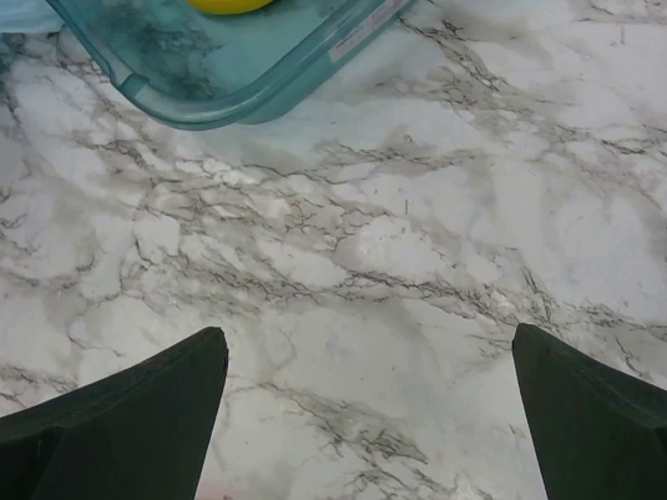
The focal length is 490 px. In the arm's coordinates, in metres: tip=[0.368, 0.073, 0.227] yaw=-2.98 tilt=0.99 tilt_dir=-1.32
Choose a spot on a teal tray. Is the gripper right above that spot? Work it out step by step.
Teal tray: pixel (198, 70)
Spot straight below the gripper: (420, 332)
Offset right in the image ≈ -0.179 m
Offset up in the image ≈ 0.215 m
Image right, in the arm's axes = (cos(yaw), sin(yaw)) = (cos(-2.98), sin(-2.98)) = (-0.987, -0.161)
Image up, in the arm's axes = (-sin(yaw), cos(yaw)) = (0.161, -0.987)
Move = offset right × image right + offset up × image up = -0.179 × (-0.987, -0.161) + 0.215 × (0.161, -0.987) = (0.211, -0.183) m
Goal = tip + move = (0.368, 0.073) + (0.211, -0.183) = (0.579, -0.110) m
Distance to move = √(0.211² + (-0.183)²) = 0.279 m
Lined up (within 0.02 m)? 0.279 ≥ 0.02, so no
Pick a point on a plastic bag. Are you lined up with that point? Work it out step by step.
Plastic bag: pixel (18, 8)
Spot straight below the gripper: (420, 332)
Offset right in the image ≈ -0.291 m
Offset up in the image ≈ 0.241 m
Image right, in the arm's axes = (cos(yaw), sin(yaw)) = (cos(-2.98), sin(-2.98)) = (-0.987, -0.161)
Image up, in the arm's axes = (-sin(yaw), cos(yaw)) = (0.161, -0.987)
Move = offset right × image right + offset up × image up = -0.291 × (-0.987, -0.161) + 0.241 × (0.161, -0.987) = (0.326, -0.191) m
Goal = tip + move = (0.368, 0.073) + (0.326, -0.191) = (0.694, -0.118) m
Distance to move = √(0.326² + (-0.191)²) = 0.378 m
Lined up (within 0.02 m)? 0.378 ≥ 0.02, so no
